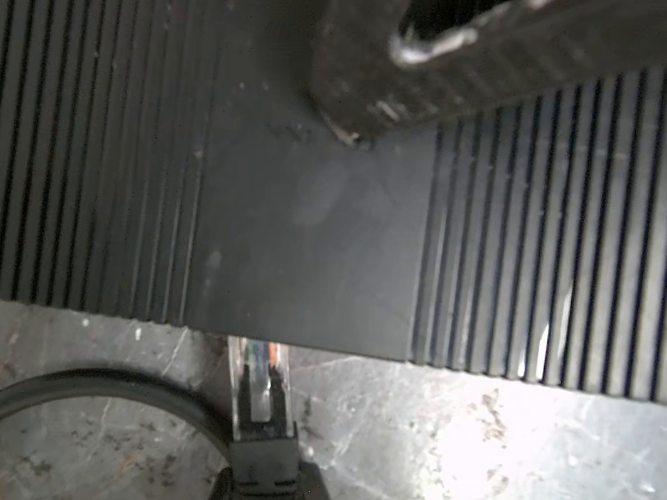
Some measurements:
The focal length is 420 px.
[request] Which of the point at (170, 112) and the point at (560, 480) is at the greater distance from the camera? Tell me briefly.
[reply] Farther: the point at (560, 480)
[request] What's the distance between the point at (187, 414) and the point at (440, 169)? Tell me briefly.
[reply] Straight line: 2.9 inches.
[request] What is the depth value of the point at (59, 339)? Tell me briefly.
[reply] The camera is 3.7 inches from the point at (59, 339).
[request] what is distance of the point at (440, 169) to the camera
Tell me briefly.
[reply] The camera is 3.1 inches from the point at (440, 169).
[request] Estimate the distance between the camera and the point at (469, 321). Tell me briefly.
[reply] That's 3.1 inches.
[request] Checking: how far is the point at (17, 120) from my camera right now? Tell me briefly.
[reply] Depth: 2.9 inches.
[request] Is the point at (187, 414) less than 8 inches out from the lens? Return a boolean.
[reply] true
